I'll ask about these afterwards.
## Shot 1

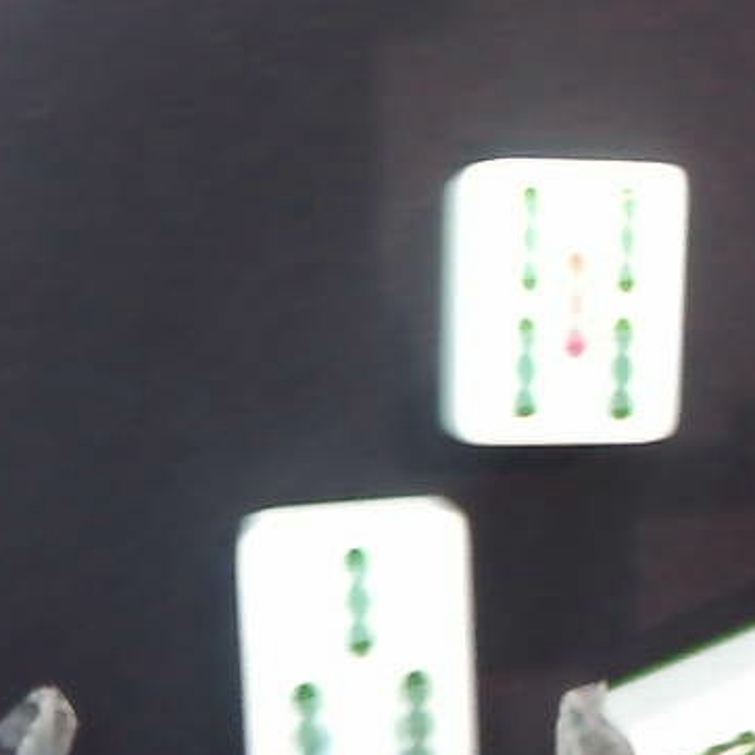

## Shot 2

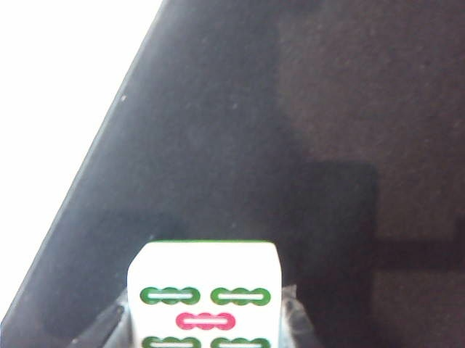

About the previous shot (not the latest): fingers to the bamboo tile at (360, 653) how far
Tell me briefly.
Measured from the fingertips, the bamboo tile at (360, 653) is 49 mm away.

